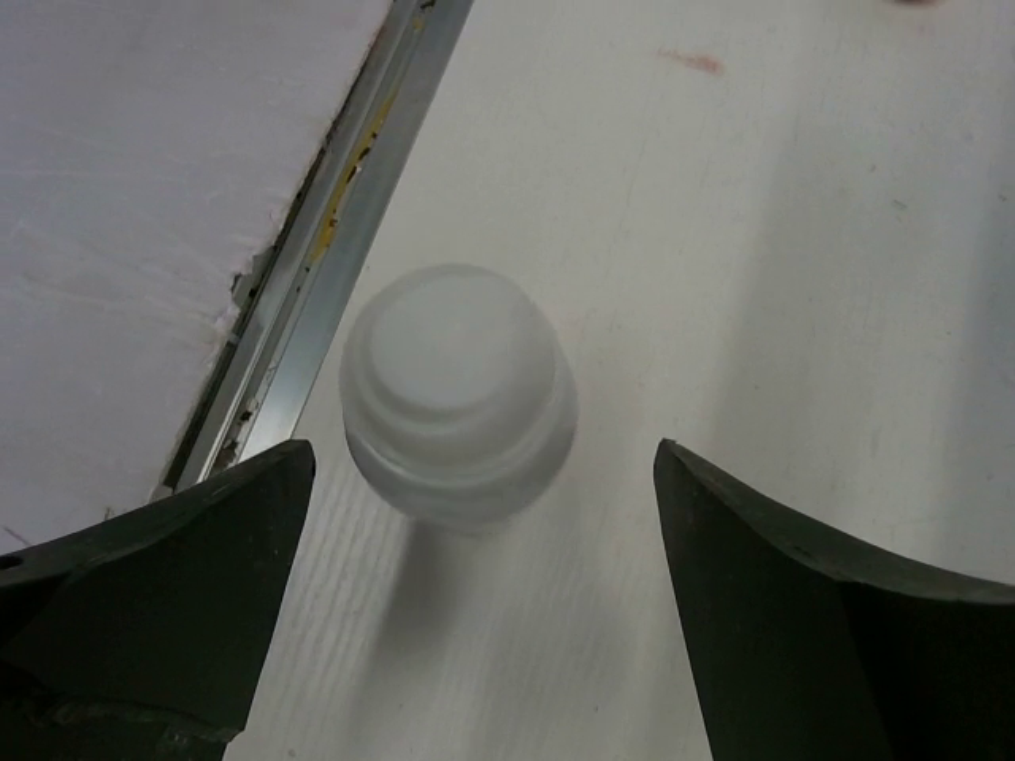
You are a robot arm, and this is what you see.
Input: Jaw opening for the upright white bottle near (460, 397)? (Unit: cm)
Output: 8.8 cm.
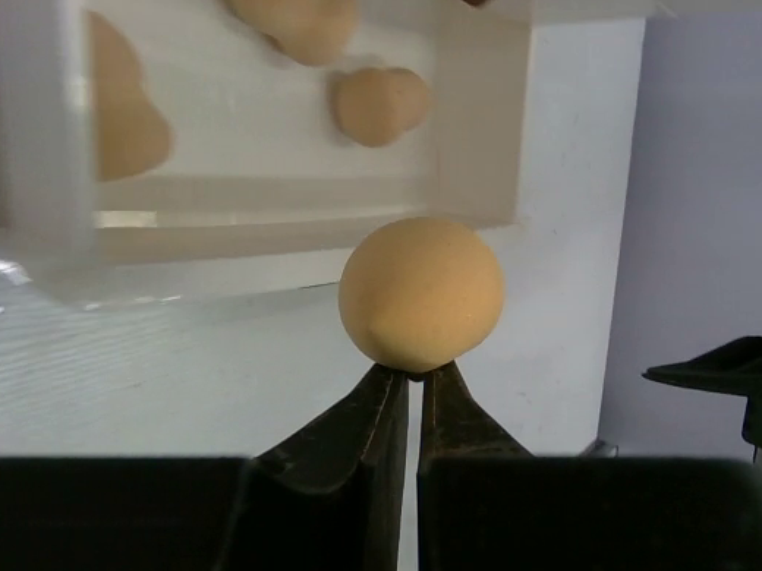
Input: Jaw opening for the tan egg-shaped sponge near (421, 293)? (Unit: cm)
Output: 3.8 cm.
